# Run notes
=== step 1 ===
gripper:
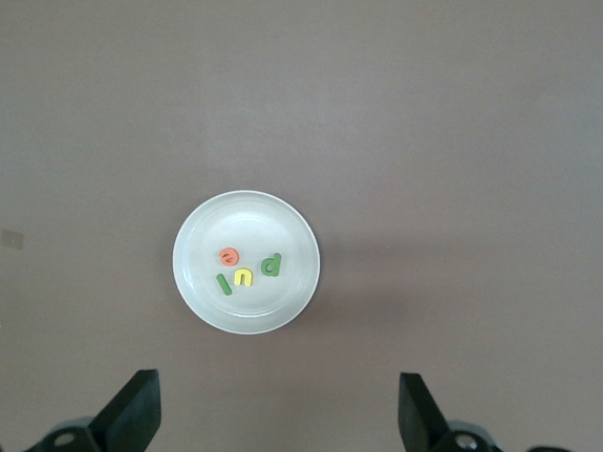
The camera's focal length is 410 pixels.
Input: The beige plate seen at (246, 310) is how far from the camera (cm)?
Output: About 57.0 centimeters
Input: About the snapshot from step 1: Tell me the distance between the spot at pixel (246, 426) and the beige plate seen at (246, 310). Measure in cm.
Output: About 18.4 centimeters
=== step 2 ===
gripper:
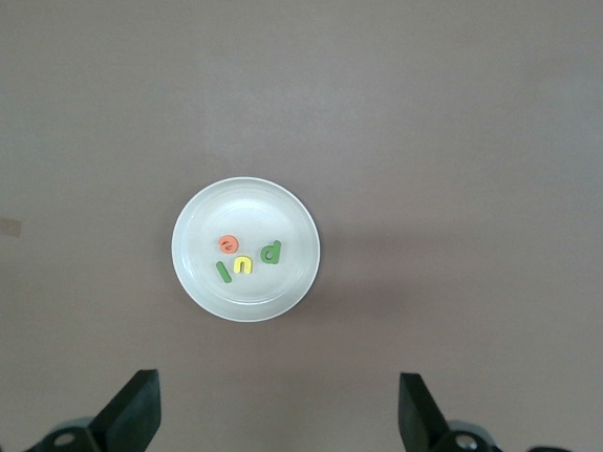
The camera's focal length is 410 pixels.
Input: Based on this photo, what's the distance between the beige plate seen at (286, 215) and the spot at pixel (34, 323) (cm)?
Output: About 40.2 centimeters
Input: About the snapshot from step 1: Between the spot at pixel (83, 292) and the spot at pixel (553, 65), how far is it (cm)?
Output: About 72.0 centimeters
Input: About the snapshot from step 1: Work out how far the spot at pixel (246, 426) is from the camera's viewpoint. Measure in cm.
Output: About 60.3 centimeters
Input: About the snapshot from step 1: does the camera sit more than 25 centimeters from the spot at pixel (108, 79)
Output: Yes
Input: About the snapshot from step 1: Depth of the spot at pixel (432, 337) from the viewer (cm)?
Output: About 58.1 centimeters
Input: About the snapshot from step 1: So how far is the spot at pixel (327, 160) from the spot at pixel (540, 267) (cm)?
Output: About 34.0 centimeters
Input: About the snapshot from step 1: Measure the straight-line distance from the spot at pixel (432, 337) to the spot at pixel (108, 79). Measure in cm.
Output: About 57.4 centimeters
